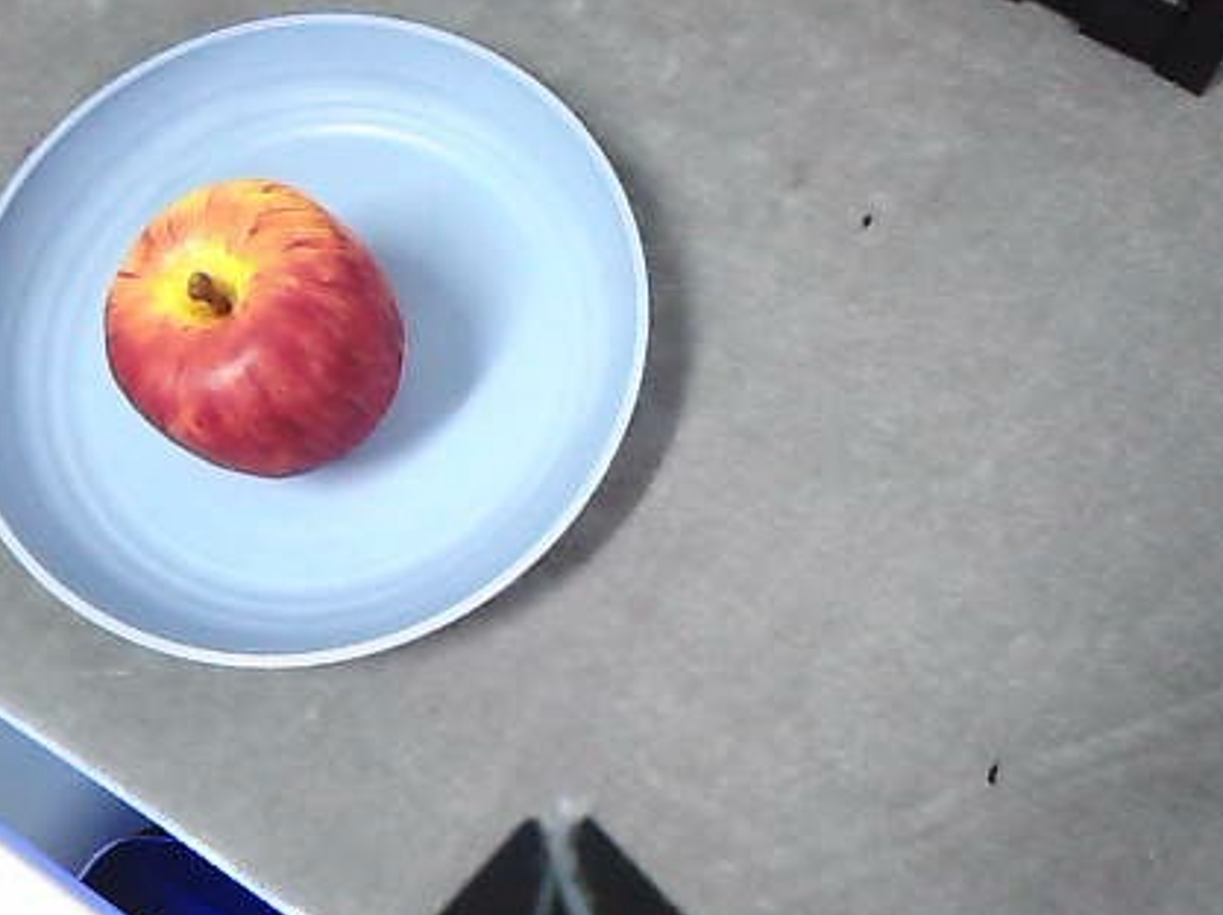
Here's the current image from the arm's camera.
(1) Should a claim that the blue plate seen at column 491, row 206 takes up more space than the apple be corrected?
Solution: No
(2) Which of the apple or the blue plate seen at column 491, row 206 would be the wrong answer to 'which is bigger in real life?'
Solution: The apple
